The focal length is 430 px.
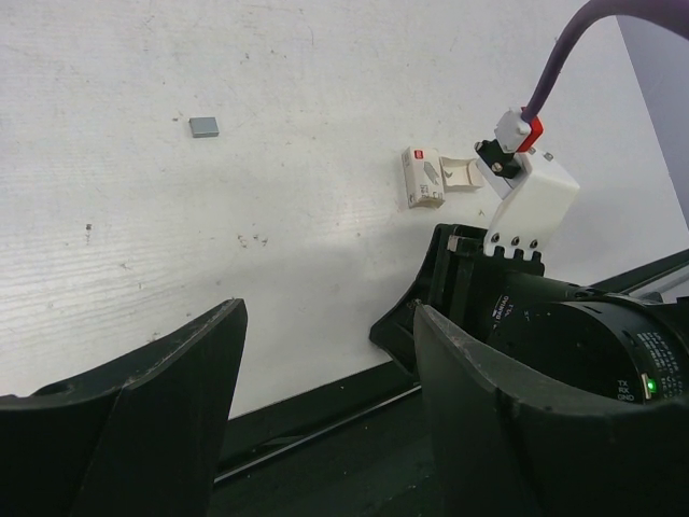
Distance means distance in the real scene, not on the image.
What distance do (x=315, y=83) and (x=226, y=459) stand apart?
30.2cm

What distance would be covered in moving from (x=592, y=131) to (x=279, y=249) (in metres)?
0.477

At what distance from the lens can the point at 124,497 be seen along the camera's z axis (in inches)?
2.86

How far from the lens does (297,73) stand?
1.173 ft

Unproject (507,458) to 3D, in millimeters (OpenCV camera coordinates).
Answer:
(25, 29, 63)

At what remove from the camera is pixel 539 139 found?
1.632 ft

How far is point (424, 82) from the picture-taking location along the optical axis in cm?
42.6

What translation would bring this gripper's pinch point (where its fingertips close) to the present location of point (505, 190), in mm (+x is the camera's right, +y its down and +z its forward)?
(100, -60, 97)

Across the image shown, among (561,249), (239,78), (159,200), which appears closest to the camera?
(159,200)

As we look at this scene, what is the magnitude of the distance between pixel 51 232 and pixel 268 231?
0.137m

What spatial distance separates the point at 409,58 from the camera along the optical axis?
423 mm

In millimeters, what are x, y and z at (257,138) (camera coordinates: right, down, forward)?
(-66, -97, 328)

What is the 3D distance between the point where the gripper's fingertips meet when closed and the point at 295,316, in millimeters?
169

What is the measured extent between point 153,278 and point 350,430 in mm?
179

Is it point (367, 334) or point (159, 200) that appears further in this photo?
point (367, 334)

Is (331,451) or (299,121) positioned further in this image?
(299,121)

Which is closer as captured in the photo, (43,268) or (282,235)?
(43,268)

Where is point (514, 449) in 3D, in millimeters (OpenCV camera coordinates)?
(25, 27, 61)

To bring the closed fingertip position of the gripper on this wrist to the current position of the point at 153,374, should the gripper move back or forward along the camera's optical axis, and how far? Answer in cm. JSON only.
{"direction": "back", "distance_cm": 6.7}

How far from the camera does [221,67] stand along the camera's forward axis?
12.82 inches

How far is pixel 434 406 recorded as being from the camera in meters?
0.114

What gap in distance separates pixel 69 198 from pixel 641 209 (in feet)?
2.165

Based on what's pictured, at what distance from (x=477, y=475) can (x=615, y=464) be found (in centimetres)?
3.9

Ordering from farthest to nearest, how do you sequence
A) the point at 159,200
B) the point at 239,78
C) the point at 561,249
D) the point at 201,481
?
the point at 561,249
the point at 239,78
the point at 159,200
the point at 201,481

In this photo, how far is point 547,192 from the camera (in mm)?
241

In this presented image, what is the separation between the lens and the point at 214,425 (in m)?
0.116

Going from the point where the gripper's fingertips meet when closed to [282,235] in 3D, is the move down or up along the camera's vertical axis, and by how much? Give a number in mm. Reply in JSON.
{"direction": "up", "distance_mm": 38}
